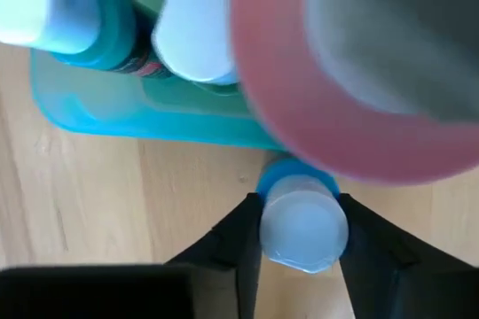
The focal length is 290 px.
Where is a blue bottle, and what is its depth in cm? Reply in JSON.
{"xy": [300, 182], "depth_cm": 9.5}
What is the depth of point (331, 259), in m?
0.09
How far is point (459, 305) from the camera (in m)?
0.04
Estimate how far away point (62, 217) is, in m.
0.21
